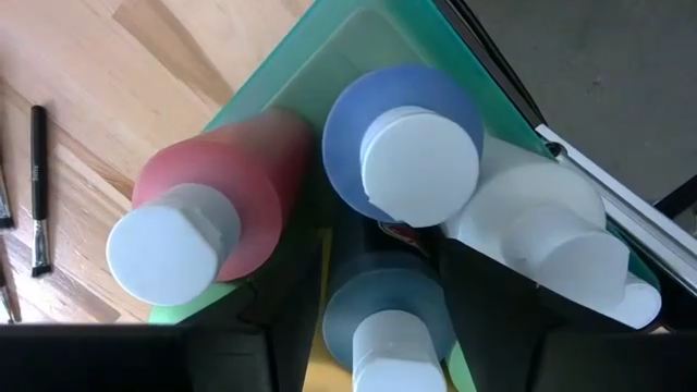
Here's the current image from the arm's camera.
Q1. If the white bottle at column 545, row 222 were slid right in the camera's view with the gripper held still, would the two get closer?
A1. No

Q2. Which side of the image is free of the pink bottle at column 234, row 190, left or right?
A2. Right

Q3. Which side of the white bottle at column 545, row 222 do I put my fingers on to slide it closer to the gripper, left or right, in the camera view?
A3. Right

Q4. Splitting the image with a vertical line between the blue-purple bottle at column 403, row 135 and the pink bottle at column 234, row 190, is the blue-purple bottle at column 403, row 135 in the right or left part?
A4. Right

